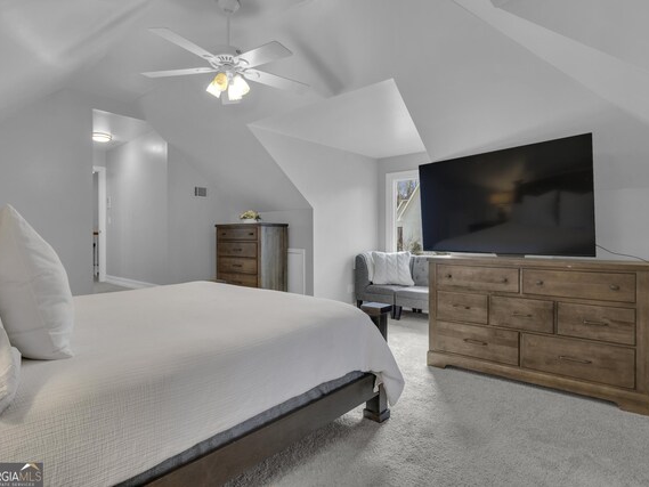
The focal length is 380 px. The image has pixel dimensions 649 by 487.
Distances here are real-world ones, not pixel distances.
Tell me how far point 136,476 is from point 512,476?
1530 millimetres

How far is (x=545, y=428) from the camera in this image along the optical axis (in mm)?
2088

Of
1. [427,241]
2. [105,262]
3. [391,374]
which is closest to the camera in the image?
[391,374]

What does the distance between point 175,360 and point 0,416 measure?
453 mm

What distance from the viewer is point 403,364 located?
3160 mm

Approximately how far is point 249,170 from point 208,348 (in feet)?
12.5

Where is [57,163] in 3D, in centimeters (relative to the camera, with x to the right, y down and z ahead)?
(-297, -89, 431)

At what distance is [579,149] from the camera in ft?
8.00

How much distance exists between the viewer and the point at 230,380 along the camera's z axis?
1.40 m

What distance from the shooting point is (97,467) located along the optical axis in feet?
3.51

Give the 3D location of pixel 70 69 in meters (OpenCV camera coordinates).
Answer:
(-2.20, -1.51, 3.36)

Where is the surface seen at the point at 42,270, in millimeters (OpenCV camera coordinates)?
(-922, 90, 1271)

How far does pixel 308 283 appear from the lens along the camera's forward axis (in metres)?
4.96

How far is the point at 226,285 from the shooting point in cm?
287

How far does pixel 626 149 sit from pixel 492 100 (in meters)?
0.97

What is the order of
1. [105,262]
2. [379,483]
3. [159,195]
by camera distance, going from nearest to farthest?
[379,483], [159,195], [105,262]

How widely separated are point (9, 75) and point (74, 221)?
7.39ft

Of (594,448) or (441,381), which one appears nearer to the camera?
(594,448)

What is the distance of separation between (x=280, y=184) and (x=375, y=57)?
2259 mm

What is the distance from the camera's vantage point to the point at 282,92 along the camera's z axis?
3.57 meters

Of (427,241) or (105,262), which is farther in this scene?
(105,262)

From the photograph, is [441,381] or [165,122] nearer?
[441,381]

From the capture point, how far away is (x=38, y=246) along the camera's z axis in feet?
4.33
